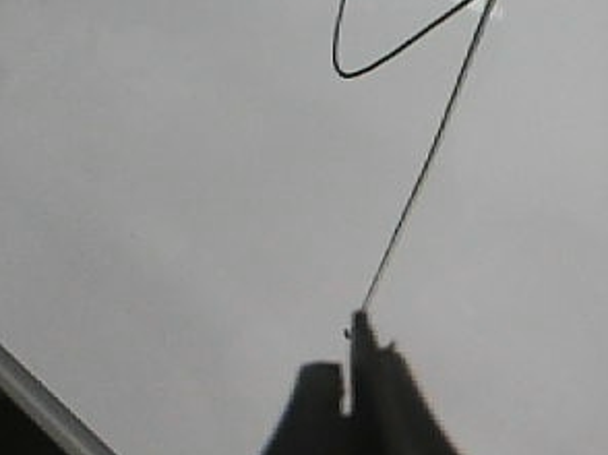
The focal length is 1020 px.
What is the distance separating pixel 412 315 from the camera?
0.444 metres

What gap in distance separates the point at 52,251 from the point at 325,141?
182 millimetres

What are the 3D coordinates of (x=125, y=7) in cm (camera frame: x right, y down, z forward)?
(-9.6, -11.8, 54.2)

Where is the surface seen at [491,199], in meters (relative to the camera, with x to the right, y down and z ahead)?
(0.079, -0.012, 0.425)

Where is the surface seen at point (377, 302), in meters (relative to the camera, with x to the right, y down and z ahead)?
(0.033, 0.033, 0.454)

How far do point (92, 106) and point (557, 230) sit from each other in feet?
0.884

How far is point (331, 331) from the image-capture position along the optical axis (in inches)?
18.39

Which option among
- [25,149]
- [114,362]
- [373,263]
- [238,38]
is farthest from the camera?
[25,149]

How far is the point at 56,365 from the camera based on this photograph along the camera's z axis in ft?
1.838

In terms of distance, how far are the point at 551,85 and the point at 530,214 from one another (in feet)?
0.175

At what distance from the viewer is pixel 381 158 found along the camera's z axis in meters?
0.455

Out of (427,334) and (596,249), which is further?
(427,334)

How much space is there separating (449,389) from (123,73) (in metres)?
0.243

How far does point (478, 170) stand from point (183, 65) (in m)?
0.174

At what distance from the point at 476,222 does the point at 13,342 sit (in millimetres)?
287

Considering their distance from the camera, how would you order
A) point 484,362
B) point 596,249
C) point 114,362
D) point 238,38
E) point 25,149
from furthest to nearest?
point 25,149 → point 114,362 → point 238,38 → point 484,362 → point 596,249

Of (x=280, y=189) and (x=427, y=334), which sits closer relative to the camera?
(x=427, y=334)

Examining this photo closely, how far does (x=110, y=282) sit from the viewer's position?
54.2 centimetres

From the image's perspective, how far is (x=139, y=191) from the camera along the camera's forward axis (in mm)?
533

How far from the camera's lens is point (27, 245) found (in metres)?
0.577

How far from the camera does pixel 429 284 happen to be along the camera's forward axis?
44.0 centimetres

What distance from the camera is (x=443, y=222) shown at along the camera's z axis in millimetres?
437

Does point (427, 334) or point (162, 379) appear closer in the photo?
point (427, 334)
